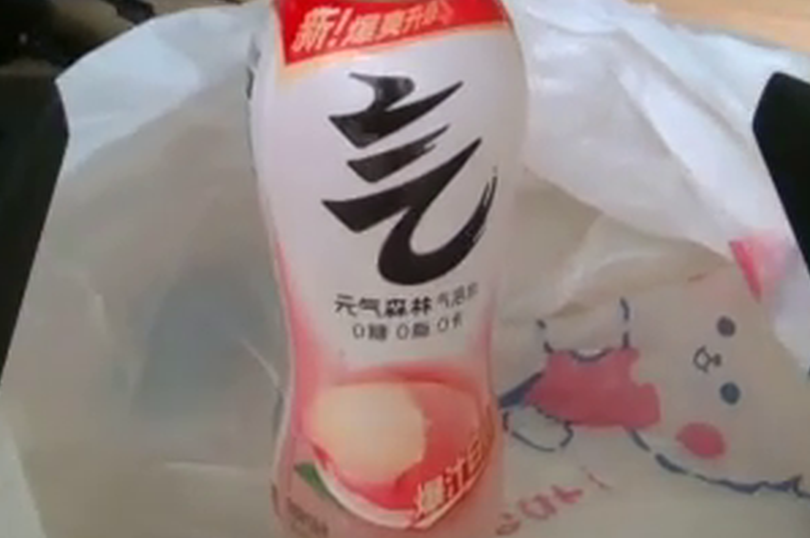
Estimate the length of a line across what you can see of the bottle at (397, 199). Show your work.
Actual span ≈ 5.5 cm
Edge pixels: (261, 192), (508, 206)
Span in pixels = √((508 - 261)² + (206 - 192)²) = 247 px
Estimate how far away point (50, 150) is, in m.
0.11
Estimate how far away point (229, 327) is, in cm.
29.8
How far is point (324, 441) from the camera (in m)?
0.23
